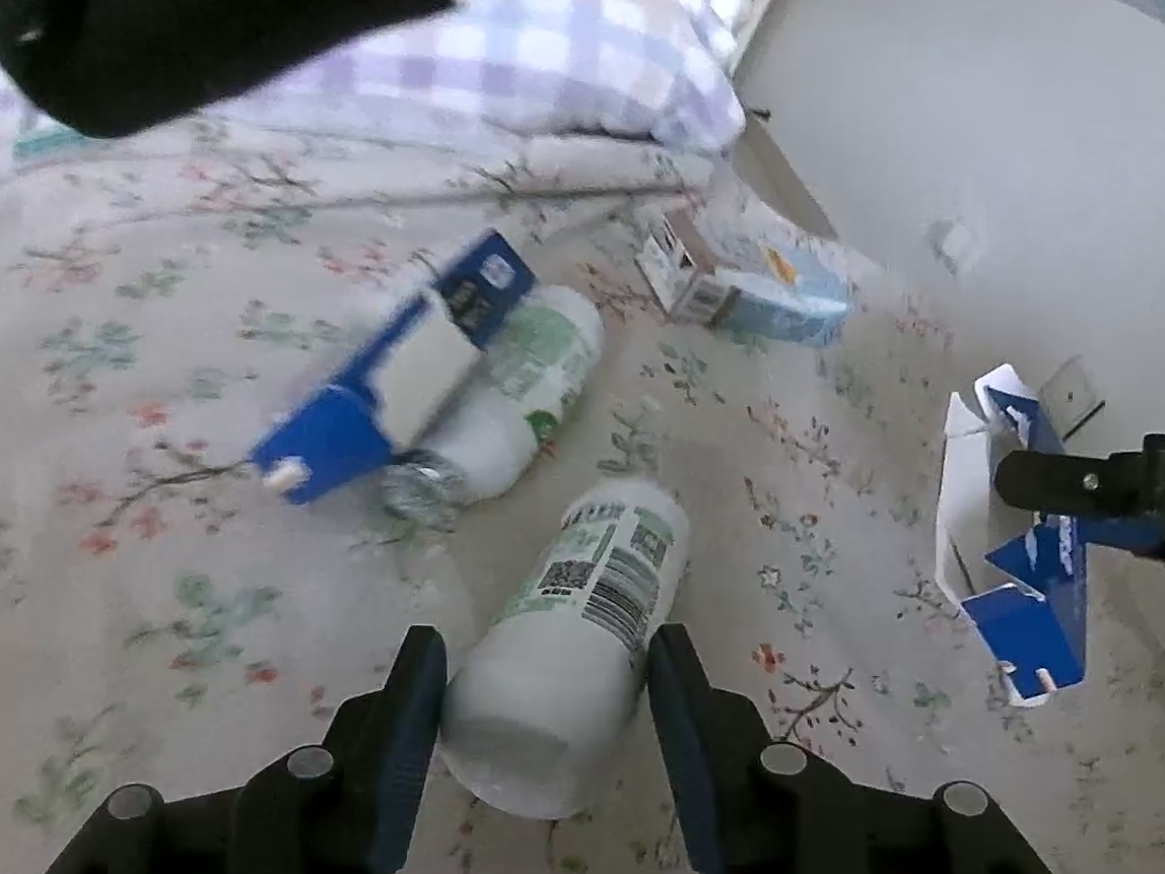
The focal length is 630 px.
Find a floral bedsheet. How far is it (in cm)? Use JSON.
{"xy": [53, 589], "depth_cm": 13.3}
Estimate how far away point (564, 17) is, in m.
0.234
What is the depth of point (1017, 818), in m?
0.184
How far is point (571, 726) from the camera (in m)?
0.098
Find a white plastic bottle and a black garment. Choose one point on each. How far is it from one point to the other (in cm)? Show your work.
White plastic bottle: at (544, 698), depth ≈ 10.1 cm
Black garment: at (154, 20), depth ≈ 19.8 cm
Difference in the image plane ≈ 33.2 cm
Depth difference = 19.8 − 10.1 = 9.7 cm
Distance = √(difference in the image plane² + depth difference²) = √(33.2² + 9.7²) = 34.6 cm
